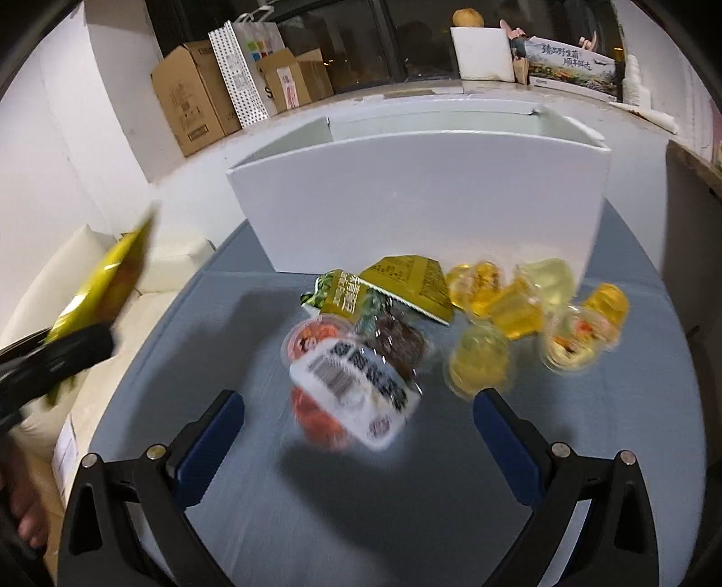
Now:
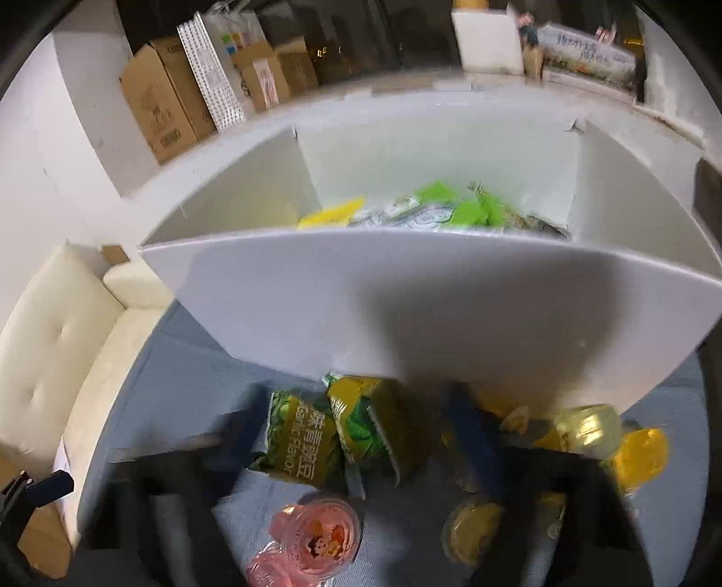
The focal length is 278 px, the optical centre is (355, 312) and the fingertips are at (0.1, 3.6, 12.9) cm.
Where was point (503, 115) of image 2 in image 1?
[483, 107]
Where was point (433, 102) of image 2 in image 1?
[433, 100]
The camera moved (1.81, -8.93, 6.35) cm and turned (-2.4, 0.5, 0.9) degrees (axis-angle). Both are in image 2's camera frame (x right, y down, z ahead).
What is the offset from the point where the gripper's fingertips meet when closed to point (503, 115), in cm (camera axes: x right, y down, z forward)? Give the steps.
Match in image 1: (483, 107)
Lens distortion: too large to triangulate
Depth by eye ≈ 16.1 cm
Right of the camera ≈ 12.2 cm
Down from the camera ≈ -16.2 cm
Offset = (right, down, depth) − fingertips = (12.2, -16.2, 16.1) − (0.1, 3.6, 12.9) = (12.1, -19.8, 3.2) cm
Between the fingers? no
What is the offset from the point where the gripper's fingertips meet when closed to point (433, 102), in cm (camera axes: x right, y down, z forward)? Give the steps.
Match in image 1: (433, 100)
Lens distortion: too large to triangulate
Depth by eye ≈ 17.8 cm
Right of the camera ≈ 6.6 cm
Down from the camera ≈ -17.7 cm
Offset = (right, down, depth) − fingertips = (6.6, -17.7, 17.8) − (0.1, 3.6, 12.9) = (6.5, -21.3, 4.9) cm
Between the fingers? no
